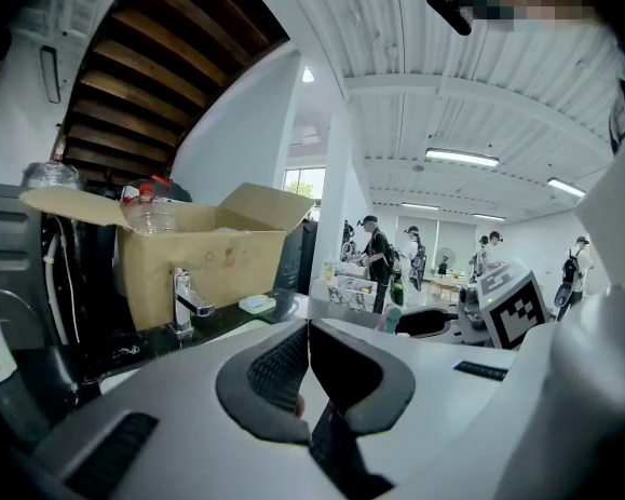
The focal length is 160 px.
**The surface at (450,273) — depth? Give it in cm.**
478.4 centimeters

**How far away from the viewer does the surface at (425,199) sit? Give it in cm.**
393.6 centimeters

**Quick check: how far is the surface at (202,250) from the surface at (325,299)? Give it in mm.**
890 millimeters

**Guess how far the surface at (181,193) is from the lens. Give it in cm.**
95.0 centimeters

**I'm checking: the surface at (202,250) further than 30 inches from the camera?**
no

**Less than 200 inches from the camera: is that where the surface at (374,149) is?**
yes

